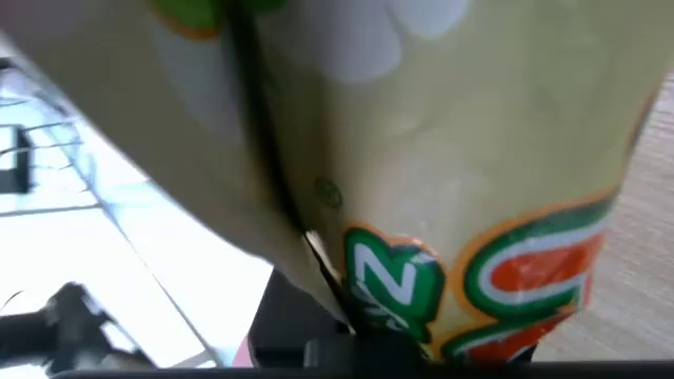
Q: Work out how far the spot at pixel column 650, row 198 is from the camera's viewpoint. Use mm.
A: 210 mm from the camera.
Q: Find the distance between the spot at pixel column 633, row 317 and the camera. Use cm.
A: The depth is 21.7 cm.
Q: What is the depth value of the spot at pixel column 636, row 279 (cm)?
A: Its depth is about 21.5 cm.
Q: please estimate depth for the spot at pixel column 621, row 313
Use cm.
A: 22.0 cm or so.
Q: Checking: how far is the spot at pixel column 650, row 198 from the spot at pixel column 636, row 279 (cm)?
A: The distance is about 5.1 cm.
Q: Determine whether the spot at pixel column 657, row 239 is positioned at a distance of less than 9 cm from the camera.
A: Nope
